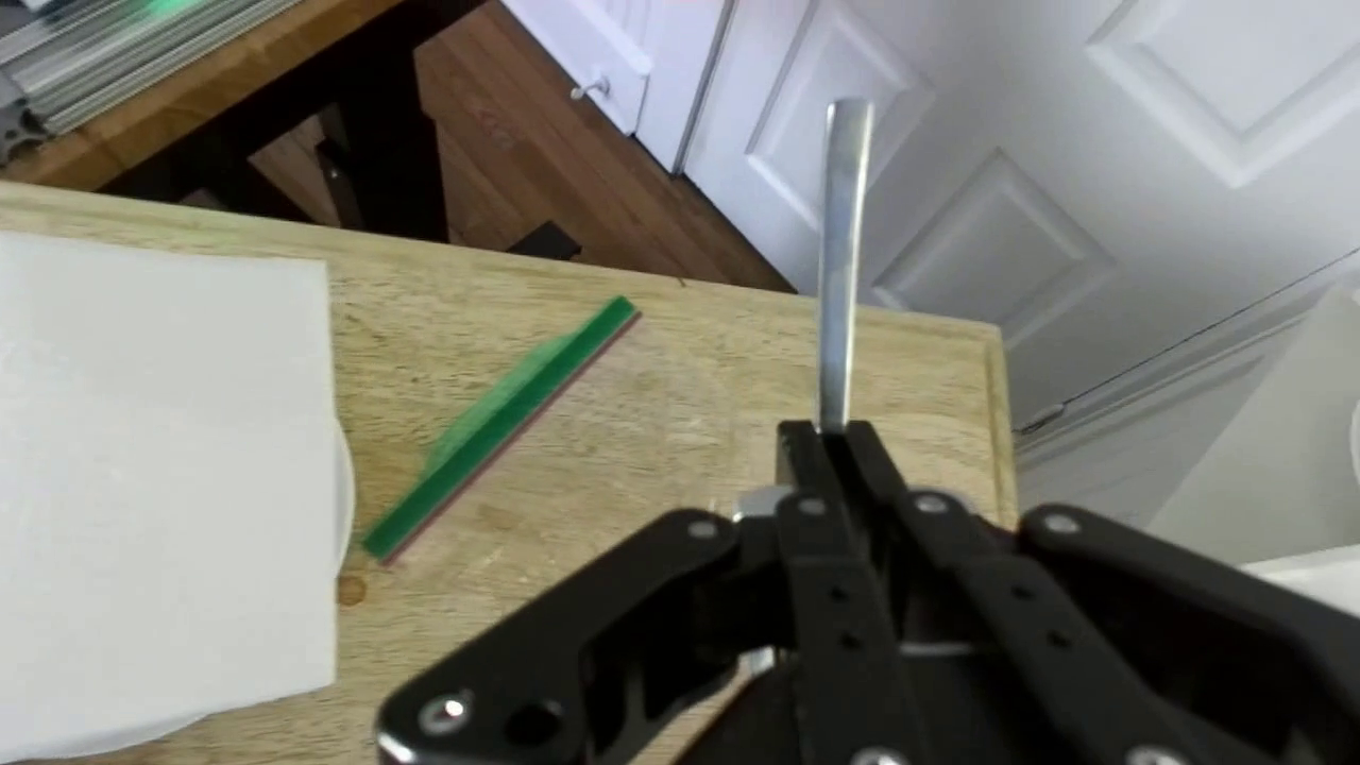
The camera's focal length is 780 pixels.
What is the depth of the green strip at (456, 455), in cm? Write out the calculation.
Actual size ≈ 16.4 cm
Edge pixels: (364, 547), (615, 298)
Size in the image = √((615 - 364)² + (547 - 298)²) = 354 px
Depth = focal length × actual size / size in the image = 780 × 16.4 / 354 = 36.1 cm
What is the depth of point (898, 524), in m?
0.126
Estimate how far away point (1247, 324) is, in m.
0.893
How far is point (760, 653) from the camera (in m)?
0.137
